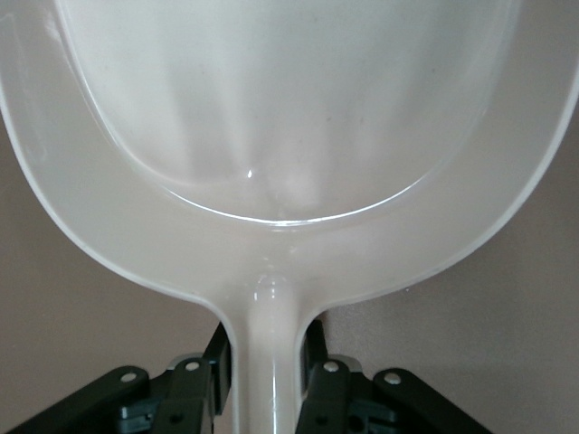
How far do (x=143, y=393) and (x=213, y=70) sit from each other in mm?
137

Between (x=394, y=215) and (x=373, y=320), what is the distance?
71mm

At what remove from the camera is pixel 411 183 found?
0.169 meters

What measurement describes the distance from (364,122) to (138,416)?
0.147 meters

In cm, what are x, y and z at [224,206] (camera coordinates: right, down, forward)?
(-3.5, -0.7, 18.4)

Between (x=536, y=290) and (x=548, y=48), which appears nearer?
(x=548, y=48)

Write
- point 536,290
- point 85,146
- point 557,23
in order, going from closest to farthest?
point 557,23
point 85,146
point 536,290

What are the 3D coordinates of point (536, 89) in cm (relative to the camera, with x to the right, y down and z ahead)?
(9.5, -5.1, 13.5)

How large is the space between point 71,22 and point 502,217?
200 mm

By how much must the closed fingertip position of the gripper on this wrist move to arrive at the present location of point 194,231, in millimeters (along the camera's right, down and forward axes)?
(-37, -57, 7)

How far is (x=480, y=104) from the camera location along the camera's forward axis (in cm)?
15.3

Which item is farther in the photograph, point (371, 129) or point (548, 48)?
point (371, 129)

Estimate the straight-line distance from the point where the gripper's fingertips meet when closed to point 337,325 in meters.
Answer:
0.058

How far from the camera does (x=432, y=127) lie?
0.532 feet

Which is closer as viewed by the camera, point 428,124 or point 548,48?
point 548,48

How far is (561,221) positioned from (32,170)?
9.45 inches

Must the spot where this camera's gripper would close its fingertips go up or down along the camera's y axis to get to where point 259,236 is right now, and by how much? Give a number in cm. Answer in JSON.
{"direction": "up", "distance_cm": 5.4}

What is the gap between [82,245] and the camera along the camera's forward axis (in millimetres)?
136

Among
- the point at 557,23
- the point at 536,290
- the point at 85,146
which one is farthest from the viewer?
the point at 536,290

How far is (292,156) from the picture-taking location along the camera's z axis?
0.175 metres

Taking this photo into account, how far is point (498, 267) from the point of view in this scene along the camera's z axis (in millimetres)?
186

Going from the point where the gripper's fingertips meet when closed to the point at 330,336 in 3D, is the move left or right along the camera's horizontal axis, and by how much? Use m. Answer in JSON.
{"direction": "right", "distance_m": 0.033}

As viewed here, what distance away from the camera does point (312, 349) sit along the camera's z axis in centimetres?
13.4

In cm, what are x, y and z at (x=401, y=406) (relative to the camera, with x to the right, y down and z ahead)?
(3.1, 5.3, 9.8)

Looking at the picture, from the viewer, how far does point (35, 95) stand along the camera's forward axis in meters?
0.142

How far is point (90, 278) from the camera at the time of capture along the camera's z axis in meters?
0.221

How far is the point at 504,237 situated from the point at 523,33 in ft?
0.312
